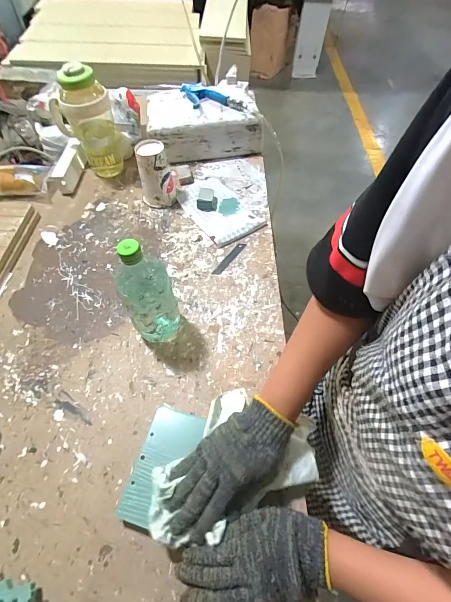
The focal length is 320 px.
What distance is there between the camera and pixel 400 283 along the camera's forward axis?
28.8 centimetres

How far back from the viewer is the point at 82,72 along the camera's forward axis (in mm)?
709

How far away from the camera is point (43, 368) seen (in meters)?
0.562

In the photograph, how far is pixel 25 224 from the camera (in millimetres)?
746

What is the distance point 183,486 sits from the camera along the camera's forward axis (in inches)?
16.14

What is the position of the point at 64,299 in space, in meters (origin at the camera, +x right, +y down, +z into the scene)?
(-0.320, -0.002, 0.647)

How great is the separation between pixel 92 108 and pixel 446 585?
0.985 meters

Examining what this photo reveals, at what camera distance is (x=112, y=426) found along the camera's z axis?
503mm

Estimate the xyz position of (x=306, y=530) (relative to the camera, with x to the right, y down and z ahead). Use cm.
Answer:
(9.3, 26.5, 37.6)

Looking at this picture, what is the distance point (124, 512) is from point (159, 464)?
0.219ft

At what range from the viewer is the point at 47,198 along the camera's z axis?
828 mm

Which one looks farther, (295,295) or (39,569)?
(295,295)

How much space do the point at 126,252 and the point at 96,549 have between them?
1.266 ft

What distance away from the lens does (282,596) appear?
0.362 metres

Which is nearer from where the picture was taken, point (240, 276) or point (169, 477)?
point (169, 477)

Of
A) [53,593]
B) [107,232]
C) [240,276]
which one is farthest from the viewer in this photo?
[107,232]

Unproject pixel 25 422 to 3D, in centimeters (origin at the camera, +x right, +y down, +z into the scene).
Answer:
(-31.6, 19.1, 51.3)

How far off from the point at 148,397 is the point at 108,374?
0.275 ft

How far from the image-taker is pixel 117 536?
426mm

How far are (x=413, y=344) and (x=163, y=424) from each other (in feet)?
1.216

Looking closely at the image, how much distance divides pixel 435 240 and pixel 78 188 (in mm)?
855

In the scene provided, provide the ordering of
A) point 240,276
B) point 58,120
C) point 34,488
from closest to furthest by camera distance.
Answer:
point 34,488 < point 240,276 < point 58,120

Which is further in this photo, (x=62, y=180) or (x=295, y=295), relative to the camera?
(x=295, y=295)
